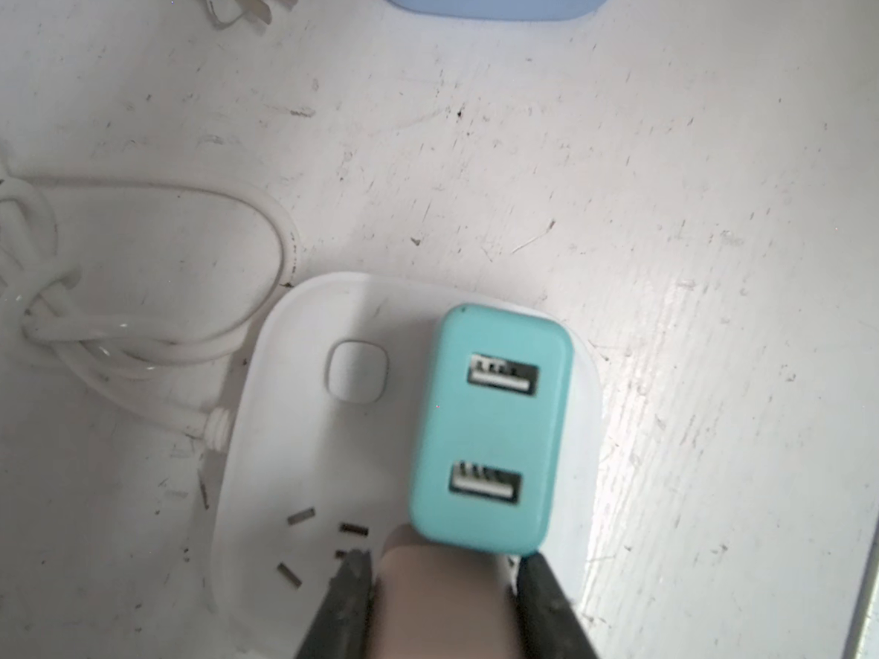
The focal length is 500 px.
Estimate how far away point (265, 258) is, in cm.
16.9
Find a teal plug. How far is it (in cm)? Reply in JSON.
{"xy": [497, 393], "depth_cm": 9.7}
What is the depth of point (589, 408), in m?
0.165
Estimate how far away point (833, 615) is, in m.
0.161
